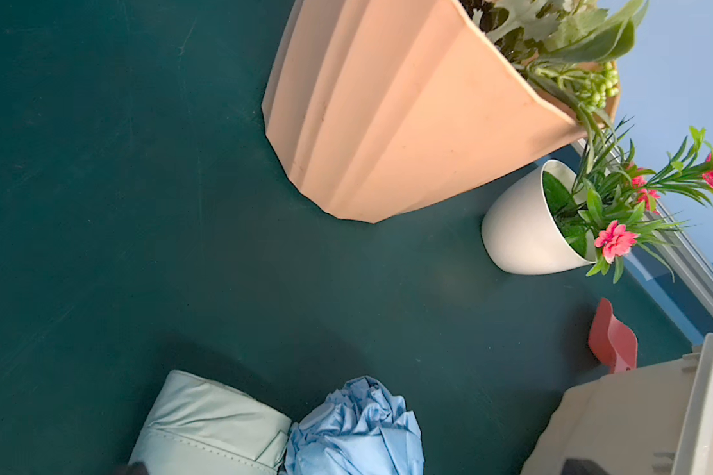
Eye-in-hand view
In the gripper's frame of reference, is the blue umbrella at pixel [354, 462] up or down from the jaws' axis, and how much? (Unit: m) down: 0.111 m
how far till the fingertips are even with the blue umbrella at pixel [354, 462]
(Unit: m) ~0.079 m
